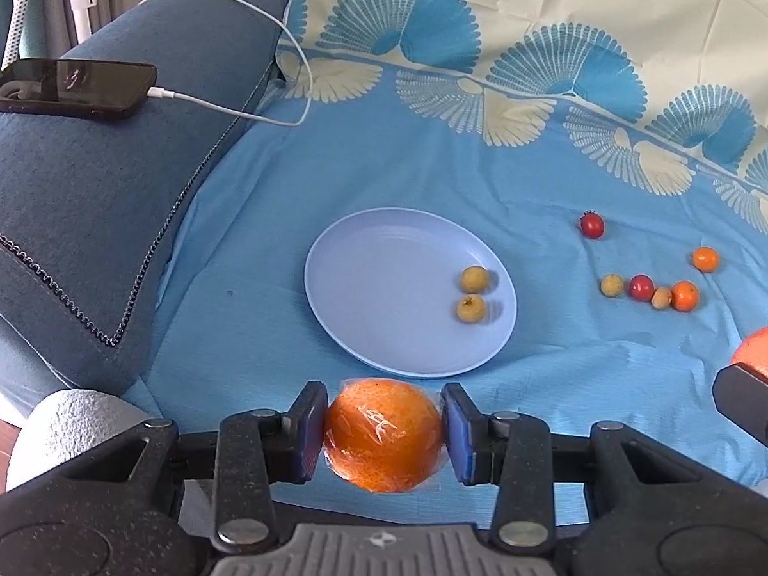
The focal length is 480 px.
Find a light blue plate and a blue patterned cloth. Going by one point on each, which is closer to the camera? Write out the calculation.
Light blue plate: at (375, 292), depth ≈ 43.5 cm
Blue patterned cloth: at (528, 158), depth ≈ 64.1 cm
Depths: 43.5 < 64.1
Closer to the camera: light blue plate
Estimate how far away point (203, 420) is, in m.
0.332
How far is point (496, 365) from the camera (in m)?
0.400
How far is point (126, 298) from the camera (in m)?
0.332
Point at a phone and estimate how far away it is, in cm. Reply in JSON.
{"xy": [71, 89], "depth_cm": 30.6}
